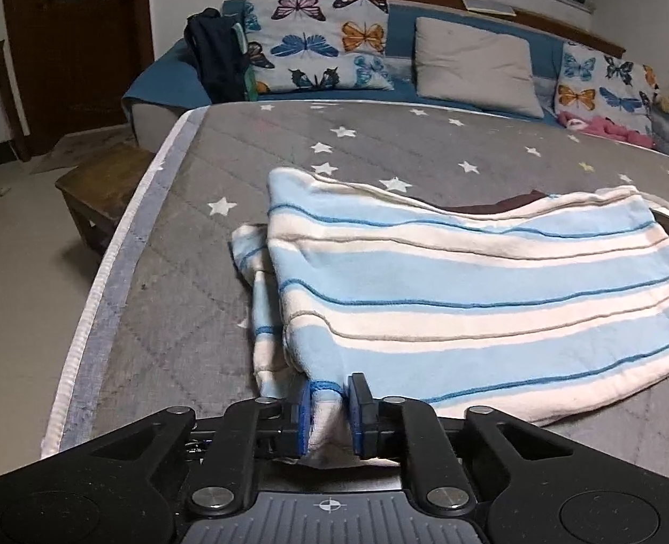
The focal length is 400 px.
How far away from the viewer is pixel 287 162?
378 millimetres

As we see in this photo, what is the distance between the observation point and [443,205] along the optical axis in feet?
1.113

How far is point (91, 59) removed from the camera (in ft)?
5.466

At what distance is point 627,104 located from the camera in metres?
1.520

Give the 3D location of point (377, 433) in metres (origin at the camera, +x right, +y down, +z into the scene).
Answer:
(0.011, 0.041, 0.096)

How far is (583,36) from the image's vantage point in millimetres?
1757

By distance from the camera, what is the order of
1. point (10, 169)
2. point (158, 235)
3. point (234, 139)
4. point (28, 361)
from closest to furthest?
1. point (158, 235)
2. point (234, 139)
3. point (28, 361)
4. point (10, 169)

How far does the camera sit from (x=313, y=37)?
55.01 inches

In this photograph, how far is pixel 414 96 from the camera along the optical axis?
1.502 meters

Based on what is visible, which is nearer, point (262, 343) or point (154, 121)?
point (262, 343)

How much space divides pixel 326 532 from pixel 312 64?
5.232ft

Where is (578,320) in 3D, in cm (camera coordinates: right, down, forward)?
(16.2, 3.0, 23.0)

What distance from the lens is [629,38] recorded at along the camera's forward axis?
1.719 m

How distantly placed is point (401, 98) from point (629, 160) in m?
1.096

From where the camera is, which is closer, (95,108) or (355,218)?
(355,218)

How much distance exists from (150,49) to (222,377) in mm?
1946

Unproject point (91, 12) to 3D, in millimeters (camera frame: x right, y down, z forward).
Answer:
(-1281, -1395, 1495)

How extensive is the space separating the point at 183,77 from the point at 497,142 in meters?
0.973

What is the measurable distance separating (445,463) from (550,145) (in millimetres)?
549

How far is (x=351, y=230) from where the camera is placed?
241 millimetres

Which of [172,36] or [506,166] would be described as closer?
[506,166]

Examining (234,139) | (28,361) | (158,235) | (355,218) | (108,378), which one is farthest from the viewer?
(28,361)

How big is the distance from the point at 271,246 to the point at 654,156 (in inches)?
29.98
